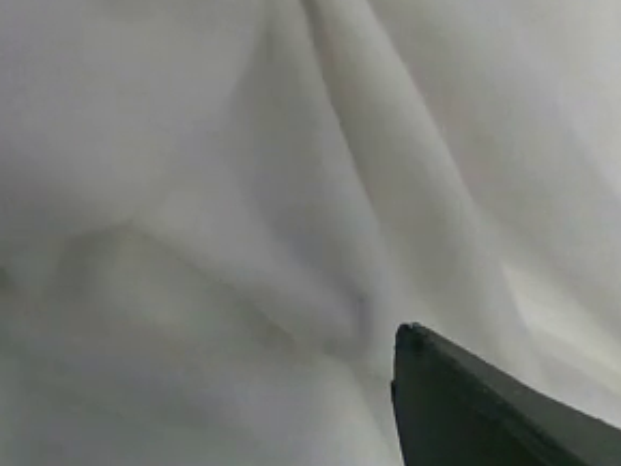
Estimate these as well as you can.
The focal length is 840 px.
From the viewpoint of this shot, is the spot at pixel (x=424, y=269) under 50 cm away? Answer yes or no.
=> Yes.
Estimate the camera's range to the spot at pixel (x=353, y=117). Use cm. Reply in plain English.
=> The spot at pixel (x=353, y=117) lies at roughly 17.1 cm from the camera.
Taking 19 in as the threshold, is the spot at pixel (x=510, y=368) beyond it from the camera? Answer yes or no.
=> No.
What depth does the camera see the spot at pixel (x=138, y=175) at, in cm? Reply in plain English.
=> The spot at pixel (x=138, y=175) is at a depth of 15.3 cm.
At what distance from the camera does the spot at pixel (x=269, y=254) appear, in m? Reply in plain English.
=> The spot at pixel (x=269, y=254) sits 0.175 m from the camera.
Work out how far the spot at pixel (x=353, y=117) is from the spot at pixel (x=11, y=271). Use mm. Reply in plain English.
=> The direct distance between the spot at pixel (x=353, y=117) and the spot at pixel (x=11, y=271) works out to 73 mm.
